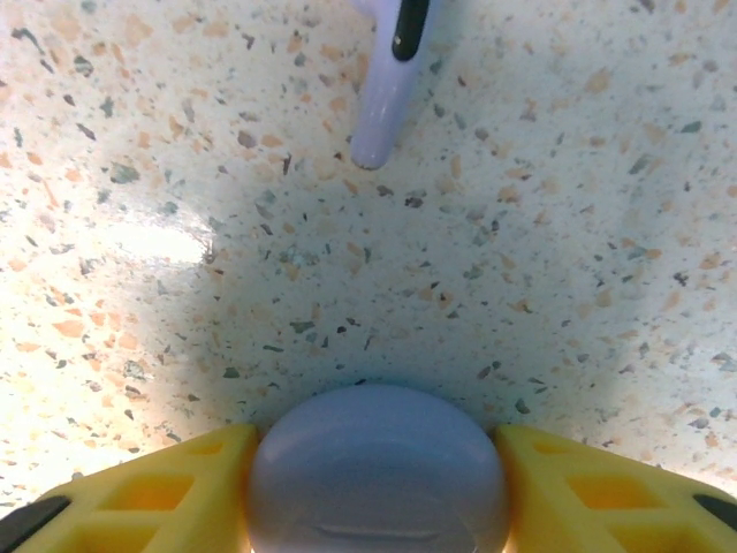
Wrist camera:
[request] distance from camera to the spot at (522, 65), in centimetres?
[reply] Somewhere near 6 centimetres.
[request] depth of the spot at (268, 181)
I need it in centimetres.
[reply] Looks like 7 centimetres.
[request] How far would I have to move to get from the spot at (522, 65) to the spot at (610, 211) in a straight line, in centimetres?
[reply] Roughly 3 centimetres in a straight line.
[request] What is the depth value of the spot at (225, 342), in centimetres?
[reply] 8 centimetres.
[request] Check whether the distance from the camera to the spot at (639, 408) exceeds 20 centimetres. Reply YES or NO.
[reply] NO
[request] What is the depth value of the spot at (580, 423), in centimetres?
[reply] I'd say 9 centimetres.
